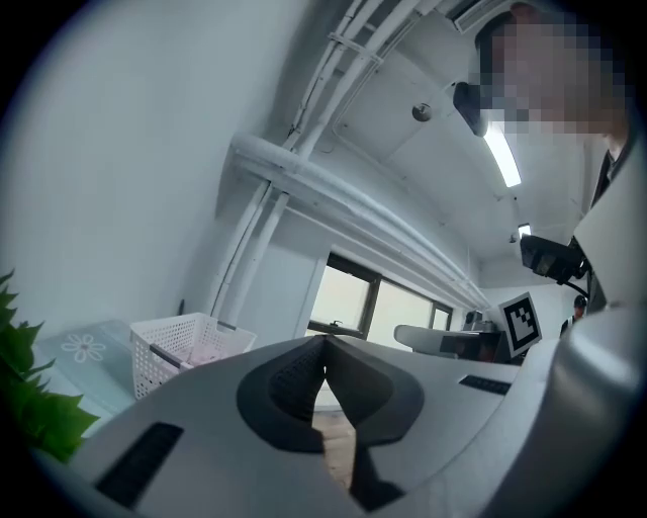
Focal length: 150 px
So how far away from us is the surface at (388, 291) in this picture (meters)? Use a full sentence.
From the lens, the surface at (388, 291) is about 2.17 m away.
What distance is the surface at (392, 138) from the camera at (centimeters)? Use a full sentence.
The surface at (392, 138) appears at a camera distance of 159 cm.
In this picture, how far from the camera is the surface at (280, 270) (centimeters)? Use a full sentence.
Measured from the camera, the surface at (280, 270) is 136 cm away.
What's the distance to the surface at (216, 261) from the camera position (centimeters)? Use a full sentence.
The estimated depth of the surface at (216, 261) from the camera is 115 cm.
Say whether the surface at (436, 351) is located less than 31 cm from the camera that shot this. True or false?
true
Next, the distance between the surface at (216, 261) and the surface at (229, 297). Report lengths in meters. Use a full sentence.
Measured in 3D, the distance from the surface at (216, 261) to the surface at (229, 297) is 0.39 m.
